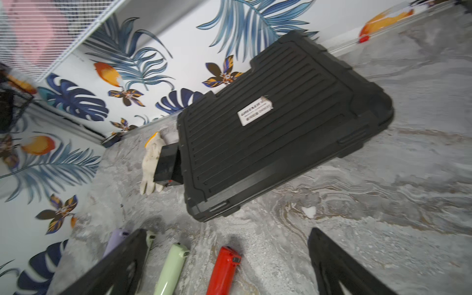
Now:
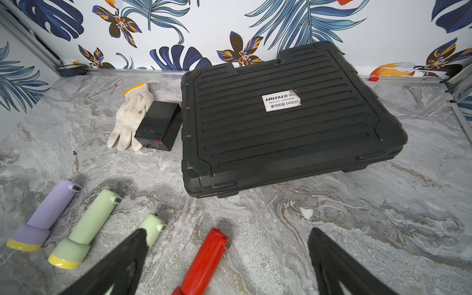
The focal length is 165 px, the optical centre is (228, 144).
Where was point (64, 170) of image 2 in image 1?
[117, 221]
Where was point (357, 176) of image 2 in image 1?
[358, 157]
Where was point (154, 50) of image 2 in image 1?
[157, 103]
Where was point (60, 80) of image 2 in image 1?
[106, 151]
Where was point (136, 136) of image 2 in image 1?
[154, 181]
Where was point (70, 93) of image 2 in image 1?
[113, 158]
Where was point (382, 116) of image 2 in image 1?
[356, 89]
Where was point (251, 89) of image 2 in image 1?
[229, 109]
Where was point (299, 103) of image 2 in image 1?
[271, 107]
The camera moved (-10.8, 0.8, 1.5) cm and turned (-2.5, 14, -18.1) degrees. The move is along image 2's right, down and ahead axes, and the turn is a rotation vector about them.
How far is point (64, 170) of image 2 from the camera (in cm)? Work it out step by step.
In image 1: (117, 221)
Lens distortion: small, but non-square pixels can throw off triangulation
Depth ≈ 39.5 cm
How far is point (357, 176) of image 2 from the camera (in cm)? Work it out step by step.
In image 1: (358, 157)
Lens distortion: small
With the camera's turn undone = (358, 157) rotated by (2.5, -14, 18.1) degrees = (295, 177)
Parallax in x = 295 − 357 = -62 px
Pixels from centre = 295 − 228 = 67 px
Depth = (focal length × move right − pixels from centre × move ahead) ÷ parallax = (165 × (-10.8) − 67 × 1.5) ÷ (-62) = (-1782 − 100.5) ÷ (-62) = -1882.5 ÷ (-62) = 30.4 cm
